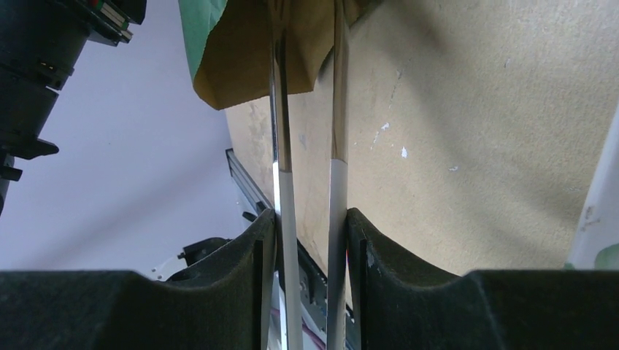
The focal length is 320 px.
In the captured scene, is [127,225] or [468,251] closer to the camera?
[468,251]

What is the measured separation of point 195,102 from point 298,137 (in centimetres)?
38.1

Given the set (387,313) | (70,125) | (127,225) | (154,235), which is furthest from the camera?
(154,235)

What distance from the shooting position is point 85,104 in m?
0.534

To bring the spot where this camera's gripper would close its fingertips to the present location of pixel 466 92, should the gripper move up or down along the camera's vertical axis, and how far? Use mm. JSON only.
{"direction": "up", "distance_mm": 56}

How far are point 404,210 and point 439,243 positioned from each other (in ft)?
0.103

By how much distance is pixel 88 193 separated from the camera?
604mm

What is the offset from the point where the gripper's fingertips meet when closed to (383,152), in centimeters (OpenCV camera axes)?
(4.8, -3.4, 6.5)

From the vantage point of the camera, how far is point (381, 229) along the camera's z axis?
9.82 inches

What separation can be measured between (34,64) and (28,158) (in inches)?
2.96

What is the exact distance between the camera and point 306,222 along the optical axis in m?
0.401

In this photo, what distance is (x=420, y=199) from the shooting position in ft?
0.647

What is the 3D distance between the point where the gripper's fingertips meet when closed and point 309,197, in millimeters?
213

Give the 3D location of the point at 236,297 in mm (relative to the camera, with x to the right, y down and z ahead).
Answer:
(-17, 25, 67)

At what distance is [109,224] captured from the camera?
2.137ft

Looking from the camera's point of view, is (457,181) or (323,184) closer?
(457,181)

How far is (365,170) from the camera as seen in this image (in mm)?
243

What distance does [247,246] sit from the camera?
0.310 ft

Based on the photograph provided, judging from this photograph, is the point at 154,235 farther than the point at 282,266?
Yes

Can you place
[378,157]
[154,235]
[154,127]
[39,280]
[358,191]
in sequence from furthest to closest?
[154,235]
[154,127]
[358,191]
[378,157]
[39,280]

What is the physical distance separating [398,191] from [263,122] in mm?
263

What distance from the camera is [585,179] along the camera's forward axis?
0.113 meters

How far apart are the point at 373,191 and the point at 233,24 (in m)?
0.150

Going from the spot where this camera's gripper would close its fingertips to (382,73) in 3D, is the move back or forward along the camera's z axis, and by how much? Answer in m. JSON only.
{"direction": "forward", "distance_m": 0.040}

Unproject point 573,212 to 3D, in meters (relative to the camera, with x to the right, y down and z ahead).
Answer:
(0.100, 0.013, 0.120)

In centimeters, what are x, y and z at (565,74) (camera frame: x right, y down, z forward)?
(8.7, -3.7, 10.8)

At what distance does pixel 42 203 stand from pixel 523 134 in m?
0.737
